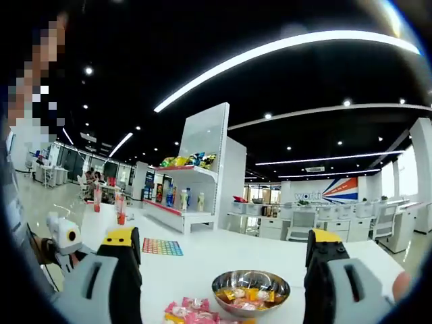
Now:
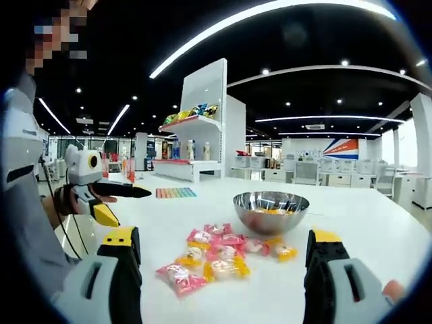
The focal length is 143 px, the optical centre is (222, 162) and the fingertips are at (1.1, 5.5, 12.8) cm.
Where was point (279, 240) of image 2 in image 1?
[253, 323]
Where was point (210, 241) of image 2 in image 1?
[186, 315]
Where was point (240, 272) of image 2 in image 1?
out of view
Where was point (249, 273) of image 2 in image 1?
out of view
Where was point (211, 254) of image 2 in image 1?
out of view
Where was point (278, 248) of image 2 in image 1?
out of view
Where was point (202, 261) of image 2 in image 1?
out of view
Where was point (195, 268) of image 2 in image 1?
out of view
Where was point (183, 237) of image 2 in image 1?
[162, 307]
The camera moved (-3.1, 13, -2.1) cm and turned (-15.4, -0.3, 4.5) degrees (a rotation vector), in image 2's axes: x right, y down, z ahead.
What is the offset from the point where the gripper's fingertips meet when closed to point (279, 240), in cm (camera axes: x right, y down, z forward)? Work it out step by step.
In image 1: (253, 323)
Lens distortion: too large to triangulate
Depth ≈ 26.6 cm
Right of the camera ≈ 12.9 cm
Down from the camera ≈ 17.4 cm
From the fingertips = (right, down, depth) - fingertips = (12.9, 17.4, 26.6) - (1.1, 5.5, 12.8) = (11.8, 11.9, 13.8) cm
Between the fingers? no
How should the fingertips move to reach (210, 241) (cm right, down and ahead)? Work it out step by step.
In image 1: (186, 315)
Lens distortion: too large to triangulate
Depth ≈ 28.1 cm
Right of the camera ≈ -2.5 cm
Down from the camera ≈ 17.4 cm
From the fingertips = (right, down, depth) - fingertips = (-2.5, 17.4, 28.1) - (1.1, 5.5, 12.8) = (-3.6, 11.9, 15.3) cm
Between the fingers? no
